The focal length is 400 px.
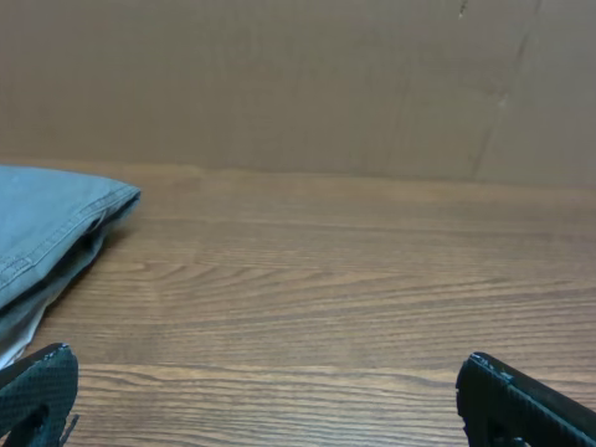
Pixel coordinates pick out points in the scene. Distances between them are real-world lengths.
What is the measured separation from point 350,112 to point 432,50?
131 millimetres

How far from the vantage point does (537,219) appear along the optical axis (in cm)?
56.9

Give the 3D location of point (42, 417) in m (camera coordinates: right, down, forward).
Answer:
(-0.053, 0.040, 0.079)

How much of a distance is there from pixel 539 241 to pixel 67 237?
0.521m

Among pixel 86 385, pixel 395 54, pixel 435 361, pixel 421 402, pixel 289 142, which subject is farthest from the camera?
pixel 289 142

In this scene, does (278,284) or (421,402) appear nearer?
(421,402)

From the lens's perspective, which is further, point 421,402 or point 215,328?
point 215,328

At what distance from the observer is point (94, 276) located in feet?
1.184

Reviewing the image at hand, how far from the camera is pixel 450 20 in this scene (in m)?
0.527

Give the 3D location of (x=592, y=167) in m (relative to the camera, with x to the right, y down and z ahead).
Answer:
(0.471, -0.090, 0.673)

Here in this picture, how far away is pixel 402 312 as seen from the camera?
37.0 centimetres

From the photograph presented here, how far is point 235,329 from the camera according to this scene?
326 mm

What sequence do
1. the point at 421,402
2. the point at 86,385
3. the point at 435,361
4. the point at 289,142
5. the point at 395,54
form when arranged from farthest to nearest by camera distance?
the point at 289,142 > the point at 395,54 > the point at 435,361 > the point at 421,402 > the point at 86,385

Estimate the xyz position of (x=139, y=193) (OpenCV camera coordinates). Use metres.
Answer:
(-0.161, -0.031, 0.398)

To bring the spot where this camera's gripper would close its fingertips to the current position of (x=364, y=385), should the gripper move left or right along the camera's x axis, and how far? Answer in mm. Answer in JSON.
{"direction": "right", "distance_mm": 55}

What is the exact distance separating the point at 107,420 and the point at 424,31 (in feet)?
1.798

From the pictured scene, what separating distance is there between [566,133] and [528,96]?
0.323ft

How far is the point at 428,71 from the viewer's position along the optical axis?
0.561 m

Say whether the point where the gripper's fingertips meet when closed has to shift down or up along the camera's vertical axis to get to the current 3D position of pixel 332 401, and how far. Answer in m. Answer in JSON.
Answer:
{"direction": "down", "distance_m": 0.089}

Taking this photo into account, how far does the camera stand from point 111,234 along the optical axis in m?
0.422

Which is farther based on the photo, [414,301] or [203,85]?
[203,85]

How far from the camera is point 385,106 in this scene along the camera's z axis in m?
0.583

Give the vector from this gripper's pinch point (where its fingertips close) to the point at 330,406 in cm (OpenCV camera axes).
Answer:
(2.9, 9.1, 18.1)

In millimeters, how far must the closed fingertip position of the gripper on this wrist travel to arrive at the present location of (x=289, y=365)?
220

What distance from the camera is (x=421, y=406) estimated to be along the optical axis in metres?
0.286

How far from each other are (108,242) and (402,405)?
1.037 feet

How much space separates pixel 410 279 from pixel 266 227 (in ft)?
0.554
